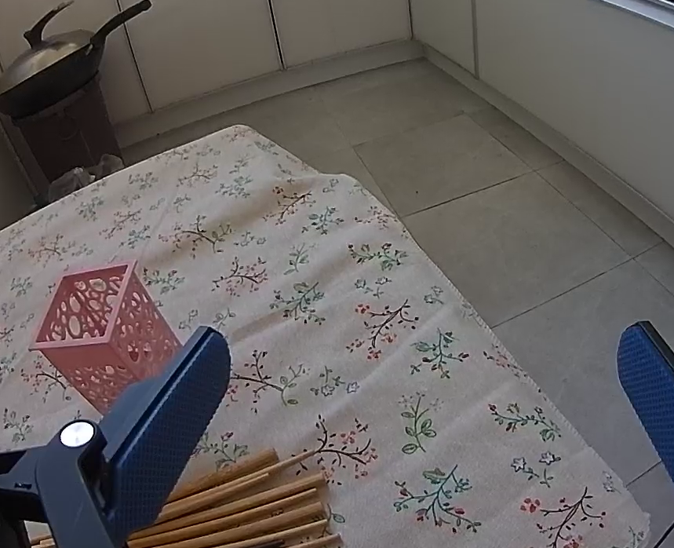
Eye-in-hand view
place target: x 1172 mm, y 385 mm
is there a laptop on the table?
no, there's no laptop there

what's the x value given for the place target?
1172 mm

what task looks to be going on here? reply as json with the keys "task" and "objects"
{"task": "probably putting the wooden sticks into the pink holder", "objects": ["wooden sticks", "pink holder"]}

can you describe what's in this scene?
a table with a floral cloth has a pink lattice holder and a bunch of thin wooden sticks on it, with two blue gripper fingers in the foreground. behind it there's a grey tiled floor, pale cabinets and a dark pan with a lid.

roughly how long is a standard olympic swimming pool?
an olympic swimming pool is 50 metres long.

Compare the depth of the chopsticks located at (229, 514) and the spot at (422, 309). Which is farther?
spot at (422, 309)

